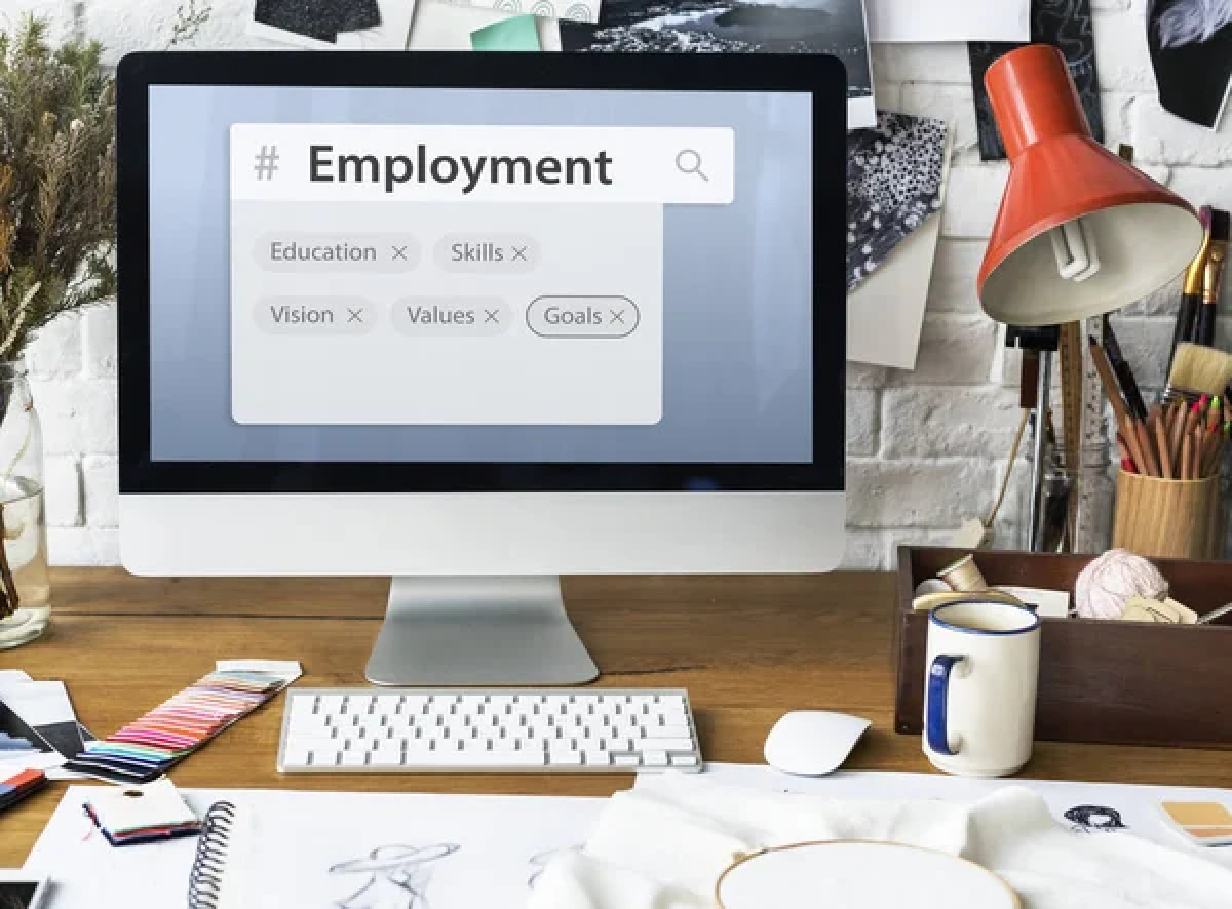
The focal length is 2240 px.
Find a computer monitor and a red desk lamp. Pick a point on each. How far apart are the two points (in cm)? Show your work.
Computer monitor: at (477, 331), depth ~ 161.0 cm
Red desk lamp: at (1068, 222), depth ~ 159.2 cm
Offset across the image ~ 42.7 cm
Depth offset = 161.0 - 159.2 = 1.8 cm
Total distance = sqrt(offset across the image**2 + depth offset**2) = sqrt(42.7**2 + 1.8**2) = 42.7 cm
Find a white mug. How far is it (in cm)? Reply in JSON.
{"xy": [980, 688], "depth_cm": 146.2}
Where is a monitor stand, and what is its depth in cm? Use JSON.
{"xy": [479, 635], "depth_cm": 167.2}
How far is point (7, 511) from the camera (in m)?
1.715
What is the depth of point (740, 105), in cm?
160.7
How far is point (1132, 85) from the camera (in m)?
1.885
